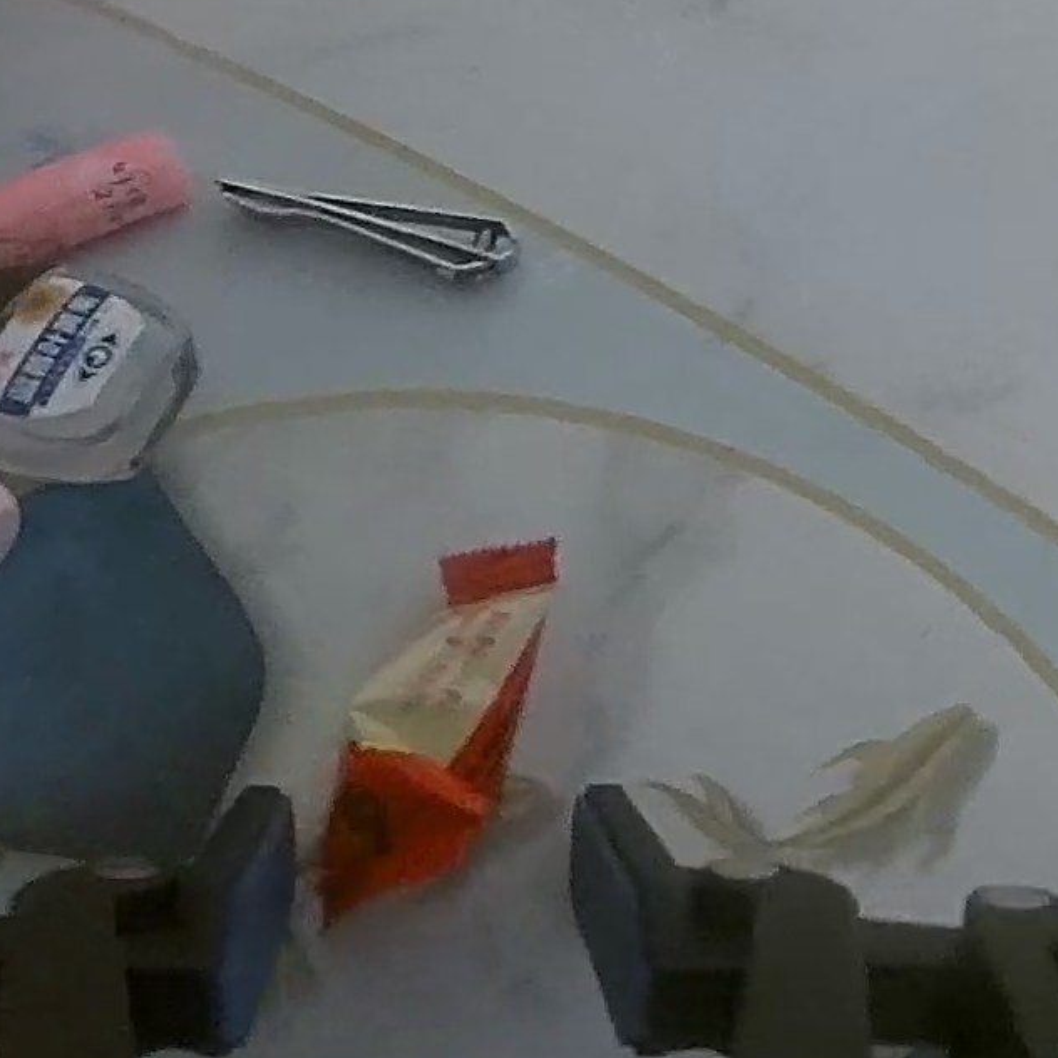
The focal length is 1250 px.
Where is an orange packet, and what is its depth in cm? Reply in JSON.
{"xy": [439, 712], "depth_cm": 15.9}
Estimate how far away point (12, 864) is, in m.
0.170
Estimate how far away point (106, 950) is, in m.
0.081
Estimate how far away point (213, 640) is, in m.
0.189
